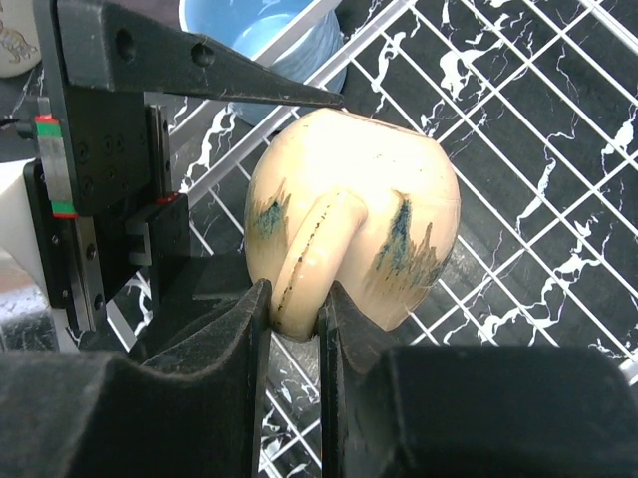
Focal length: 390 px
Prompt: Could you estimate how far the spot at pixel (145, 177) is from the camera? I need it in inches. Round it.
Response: approx. 6 inches

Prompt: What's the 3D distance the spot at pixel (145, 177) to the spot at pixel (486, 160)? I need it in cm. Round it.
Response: approx. 23 centimeters

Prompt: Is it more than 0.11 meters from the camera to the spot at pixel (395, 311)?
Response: yep

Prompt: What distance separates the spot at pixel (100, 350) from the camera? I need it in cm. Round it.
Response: approx. 32 centimeters

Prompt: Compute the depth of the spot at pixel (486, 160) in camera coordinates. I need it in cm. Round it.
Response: approx. 29 centimeters

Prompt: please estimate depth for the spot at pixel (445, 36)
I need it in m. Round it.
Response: approx. 0.30 meters

